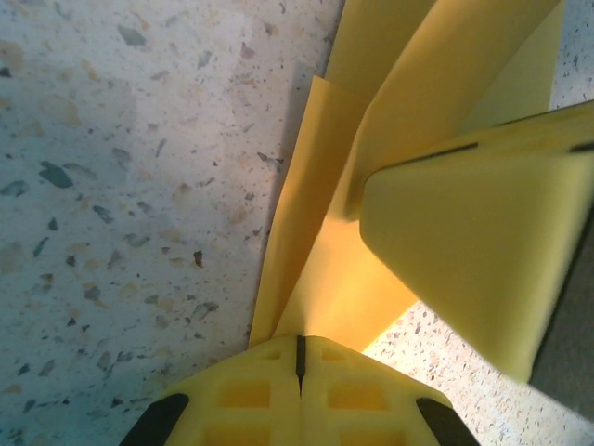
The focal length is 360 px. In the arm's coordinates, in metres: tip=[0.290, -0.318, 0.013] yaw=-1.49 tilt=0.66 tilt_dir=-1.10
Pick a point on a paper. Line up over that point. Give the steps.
Paper: at (400, 74)
Spot straight below the gripper: (294, 349)
Offset right in the picture ≈ 0.028 m
Offset up in the picture ≈ 0.070 m
Picture right, in the arm's axes = (cos(yaw), sin(yaw)) = (cos(-1.49), sin(-1.49)) = (0.081, -0.997)
Picture up, in the arm's axes = (-sin(yaw), cos(yaw)) = (0.997, 0.081)
Move = offset right · picture right + offset up · picture up = 0.028 · (0.081, -0.997) + 0.070 · (0.997, 0.081) = (0.072, -0.022) m
Target = tip + move = (0.290, -0.318) + (0.072, -0.022) = (0.362, -0.340) m
Length of the move = √(0.072² + (-0.022)²) = 0.075 m
Lined up before moving (within 0.02 m)? 0.075 ≥ 0.02, so no
